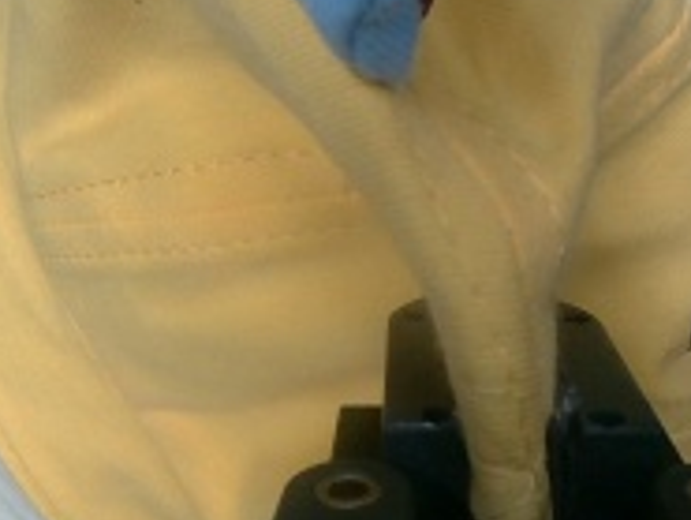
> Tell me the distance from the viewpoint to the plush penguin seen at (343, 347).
There isn't a plush penguin in this view.
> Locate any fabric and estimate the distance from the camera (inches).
(494, 424), 3 in
